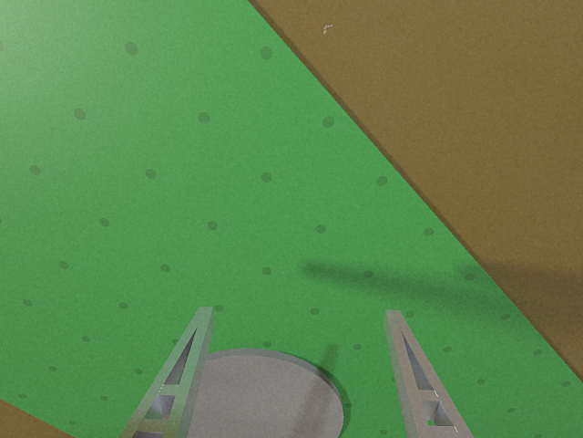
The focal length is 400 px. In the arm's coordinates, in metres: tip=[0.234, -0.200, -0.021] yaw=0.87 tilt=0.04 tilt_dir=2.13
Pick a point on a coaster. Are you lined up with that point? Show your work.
Coaster: at (264, 398)
Going straight down, the gripper lands at: (298, 257)
Offset right in the picture ≈ -0.015 m
Offset up in the picture ≈ -0.075 m
Picture right, in the arm's axes = (cos(yaw), sin(yaw)) = (cos(0.87), sin(0.87)) = (0.645, 0.764)
Picture up, in the arm's axes = (-sin(yaw), cos(yaw)) = (-0.764, 0.645)
Move = offset right * picture right + offset up * picture up = -0.015 * (0.645, 0.764) + (-0.075) * (-0.764, 0.645) = (0.048, -0.060) m
Target = tip + move = (0.234, -0.200) + (0.048, -0.060) = (0.282, -0.260) m
Length of the move = sqrt(0.048^2 + (-0.060)^2) = 0.077 m
Lined up (within 0.02 m)? 0.077 >= 0.02, so no
